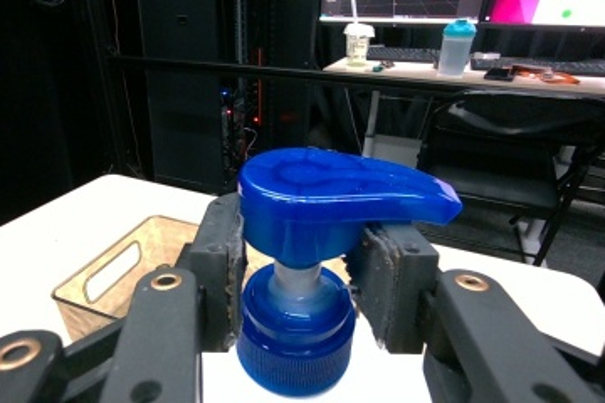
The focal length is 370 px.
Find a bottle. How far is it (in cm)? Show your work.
Pixel: (459, 32)
Opposite edges: (443, 45), (469, 50)
Span in the image = sqrt((469 - 443)^2 + (50 - 45)^2) = 26 px
True span: about 7.8 cm
Distance from the camera = focal length * true span / span in the image = 370 * 7.8 / 26 = 111.0 cm
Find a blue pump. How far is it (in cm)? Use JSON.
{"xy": [288, 350], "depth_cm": 8.5}
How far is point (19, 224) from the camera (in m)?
0.575
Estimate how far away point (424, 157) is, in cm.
118.9
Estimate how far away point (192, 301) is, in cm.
6.4
